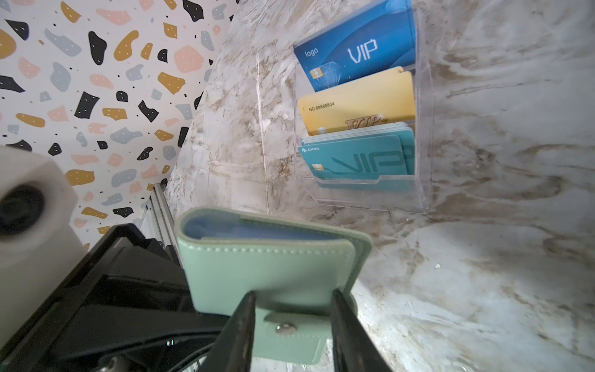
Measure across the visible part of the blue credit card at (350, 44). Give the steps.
True size ~ 8.7 cm
Edge pixels: (298, 59), (414, 27)
Apparent size = sqrt((414 - 298)**2 + (59 - 27)**2) = 120 px
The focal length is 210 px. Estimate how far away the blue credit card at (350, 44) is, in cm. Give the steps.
Depth = focal length * true size / apparent size = 210 * 8.7 / 120 = 15.2 cm
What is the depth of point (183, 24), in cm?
45.3
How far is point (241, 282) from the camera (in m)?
0.089
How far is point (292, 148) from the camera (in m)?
0.267
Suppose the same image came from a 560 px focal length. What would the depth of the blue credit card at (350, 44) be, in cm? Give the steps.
Depth = focal length * true size / apparent size = 560 * 8.7 / 120 = 40.6 cm
